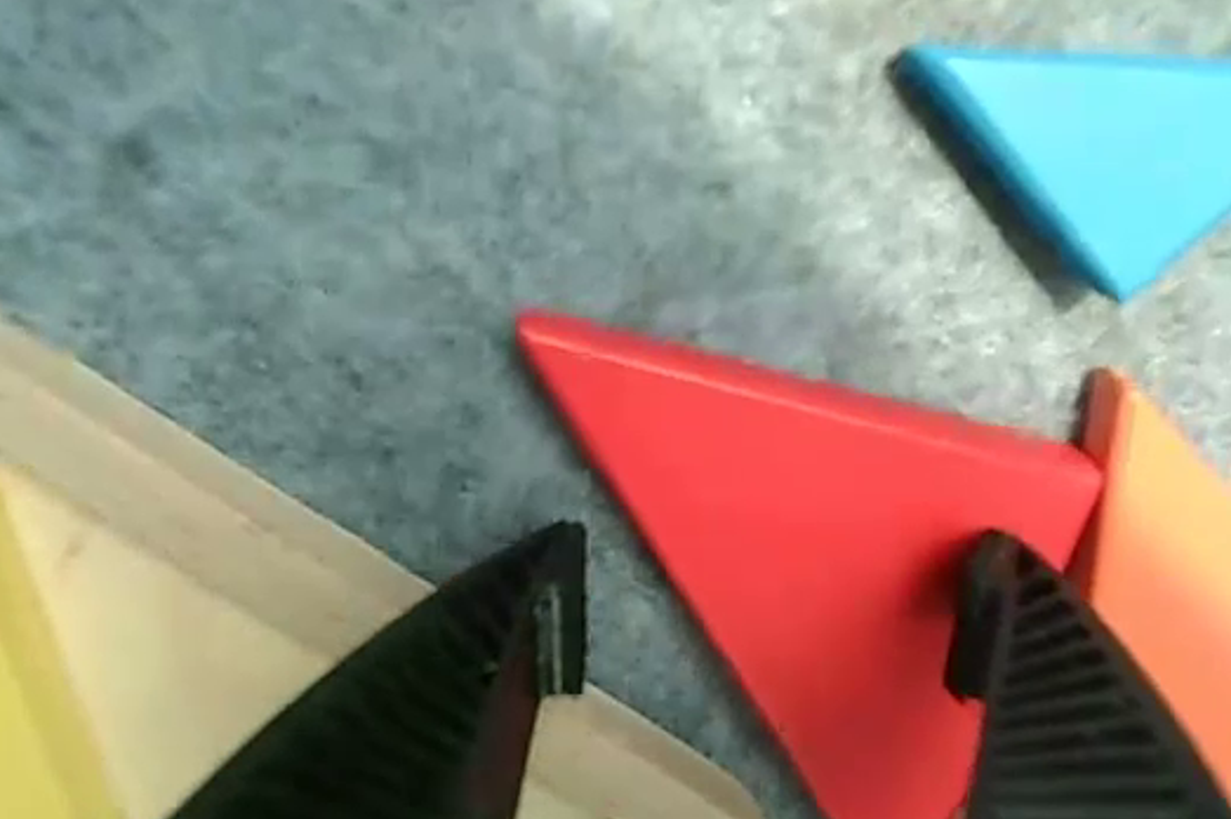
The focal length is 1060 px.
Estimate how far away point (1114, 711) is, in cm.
9.1
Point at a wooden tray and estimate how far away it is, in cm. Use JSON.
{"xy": [201, 596], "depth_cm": 13.1}
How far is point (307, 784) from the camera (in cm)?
8.3
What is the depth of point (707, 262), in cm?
12.1
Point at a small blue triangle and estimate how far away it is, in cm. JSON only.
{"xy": [1128, 156], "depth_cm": 10.8}
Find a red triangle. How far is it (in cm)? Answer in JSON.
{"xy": [808, 509], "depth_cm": 12.2}
